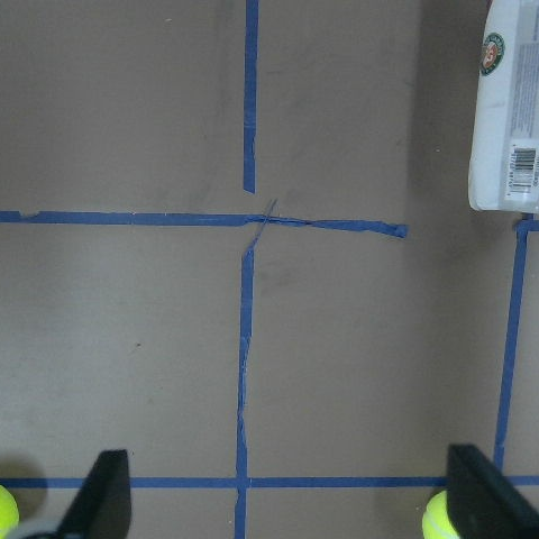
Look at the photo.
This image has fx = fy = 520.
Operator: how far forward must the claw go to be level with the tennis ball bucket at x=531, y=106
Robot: 22.8 centimeters or so.
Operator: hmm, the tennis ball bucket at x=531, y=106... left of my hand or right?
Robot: Right for the tennis ball bucket at x=531, y=106.
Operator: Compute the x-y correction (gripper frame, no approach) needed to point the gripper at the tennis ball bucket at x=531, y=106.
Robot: Go 18.9 centimeters right and 15.3 centimeters up.
